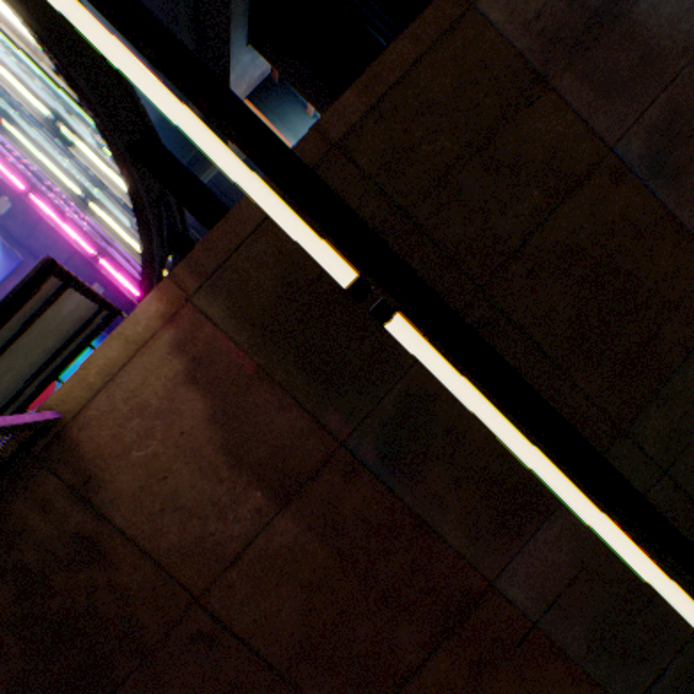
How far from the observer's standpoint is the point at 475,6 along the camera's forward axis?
450cm

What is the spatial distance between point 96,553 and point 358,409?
81.7 inches

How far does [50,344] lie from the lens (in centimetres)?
562

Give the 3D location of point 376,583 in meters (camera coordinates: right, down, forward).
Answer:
(0.20, 1.72, 4.01)

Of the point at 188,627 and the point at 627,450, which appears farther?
the point at 627,450

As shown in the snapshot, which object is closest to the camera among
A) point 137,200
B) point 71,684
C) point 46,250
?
point 71,684

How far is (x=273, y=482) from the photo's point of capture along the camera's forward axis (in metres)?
3.91

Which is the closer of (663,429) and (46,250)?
(663,429)

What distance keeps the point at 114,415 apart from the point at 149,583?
1.19m

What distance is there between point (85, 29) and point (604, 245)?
12.4ft

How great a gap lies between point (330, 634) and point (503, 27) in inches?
182

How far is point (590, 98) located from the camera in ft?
15.2

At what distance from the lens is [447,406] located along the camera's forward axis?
423 centimetres

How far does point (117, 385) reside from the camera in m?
3.74

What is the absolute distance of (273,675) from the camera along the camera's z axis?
3.81m

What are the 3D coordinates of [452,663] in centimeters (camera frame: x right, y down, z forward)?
(75, 233, 409)

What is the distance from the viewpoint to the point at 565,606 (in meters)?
4.30

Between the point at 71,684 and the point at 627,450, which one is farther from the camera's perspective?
the point at 627,450

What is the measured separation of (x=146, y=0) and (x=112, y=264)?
8368 millimetres

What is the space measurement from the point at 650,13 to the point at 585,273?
2.06 meters

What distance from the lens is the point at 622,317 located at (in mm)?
4569

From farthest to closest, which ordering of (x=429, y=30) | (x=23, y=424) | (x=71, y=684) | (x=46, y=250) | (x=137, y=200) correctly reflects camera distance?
(x=46, y=250)
(x=137, y=200)
(x=429, y=30)
(x=71, y=684)
(x=23, y=424)

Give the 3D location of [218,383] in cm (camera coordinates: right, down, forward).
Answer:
(-91, 26, 388)
